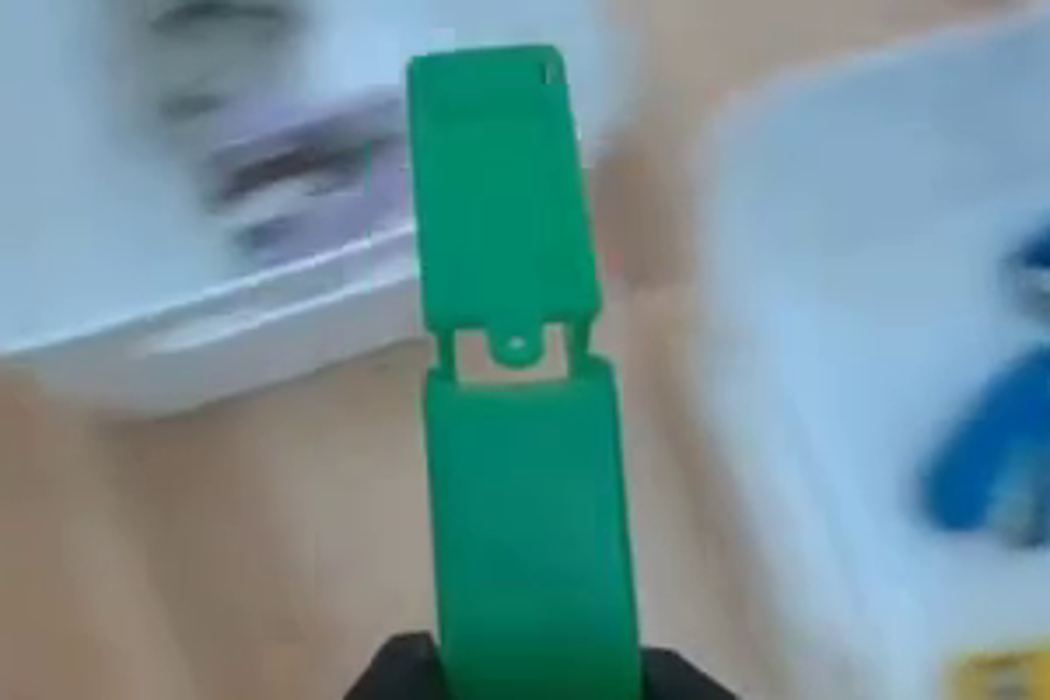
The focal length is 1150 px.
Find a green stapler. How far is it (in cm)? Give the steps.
Location: (519, 463)
Opposite edges: (424, 429), (616, 413)
Span in the image = √((616 − 424)² + (429 − 413)²) = 193 px
True span ≈ 1.6 cm
Distance from the camera = focal length × true span / span in the image = 1150 × 1.6 / 193 = 9.5 cm
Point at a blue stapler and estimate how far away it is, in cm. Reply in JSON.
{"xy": [1048, 418], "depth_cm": 25.1}
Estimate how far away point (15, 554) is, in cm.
27.4
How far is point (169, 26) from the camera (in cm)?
27.3
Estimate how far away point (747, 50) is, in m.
0.291
